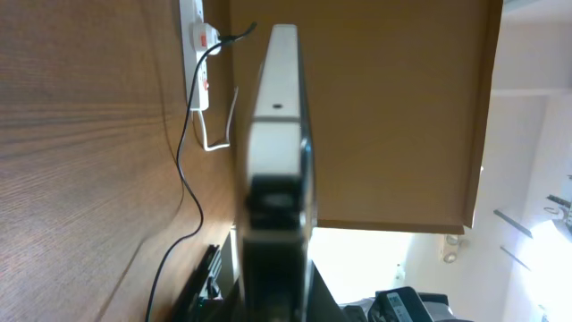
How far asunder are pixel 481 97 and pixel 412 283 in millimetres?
2392

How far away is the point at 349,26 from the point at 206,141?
544mm

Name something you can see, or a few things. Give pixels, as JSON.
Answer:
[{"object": "phone", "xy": [277, 134]}]

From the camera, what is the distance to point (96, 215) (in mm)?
298

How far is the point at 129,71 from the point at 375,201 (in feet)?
2.725

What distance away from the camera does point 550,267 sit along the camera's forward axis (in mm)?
2200

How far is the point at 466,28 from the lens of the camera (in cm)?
81.2

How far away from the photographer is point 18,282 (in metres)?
0.214

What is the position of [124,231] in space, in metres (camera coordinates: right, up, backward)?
(-0.195, -0.083, -0.346)

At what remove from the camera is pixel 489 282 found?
2630mm

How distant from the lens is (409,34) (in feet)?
2.712

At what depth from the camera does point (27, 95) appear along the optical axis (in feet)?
0.722

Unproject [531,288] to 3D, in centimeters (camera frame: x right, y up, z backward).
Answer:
(203.3, -105.3, -238.8)

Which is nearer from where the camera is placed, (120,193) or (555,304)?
(120,193)

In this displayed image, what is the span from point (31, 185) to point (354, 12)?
848 millimetres

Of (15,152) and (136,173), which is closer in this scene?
(15,152)

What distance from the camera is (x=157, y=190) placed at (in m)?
0.429

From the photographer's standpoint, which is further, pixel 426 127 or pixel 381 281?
pixel 381 281
